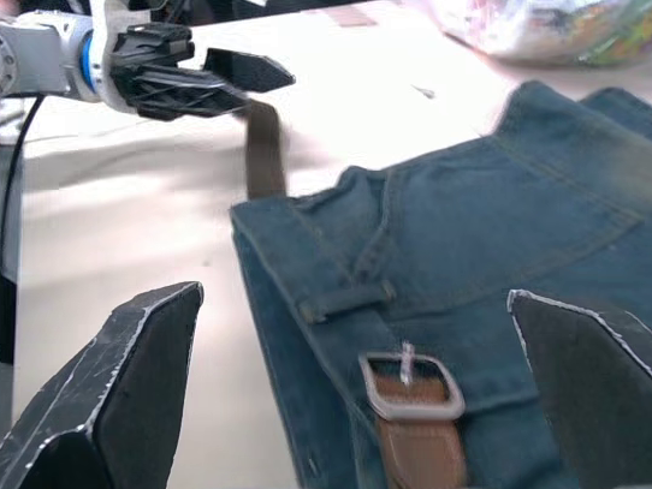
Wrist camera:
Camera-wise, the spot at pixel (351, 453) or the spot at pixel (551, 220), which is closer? the spot at pixel (351, 453)
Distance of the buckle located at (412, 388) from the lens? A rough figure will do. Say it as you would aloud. two hundred eight millimetres
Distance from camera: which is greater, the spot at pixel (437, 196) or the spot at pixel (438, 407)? the spot at pixel (437, 196)
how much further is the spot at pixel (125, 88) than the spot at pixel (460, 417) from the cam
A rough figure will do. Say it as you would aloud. one hundred thirty-four millimetres
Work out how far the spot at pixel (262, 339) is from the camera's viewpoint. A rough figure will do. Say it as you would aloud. two hundred forty-one millimetres
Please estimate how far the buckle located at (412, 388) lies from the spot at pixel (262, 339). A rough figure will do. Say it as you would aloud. seventy-nine millimetres
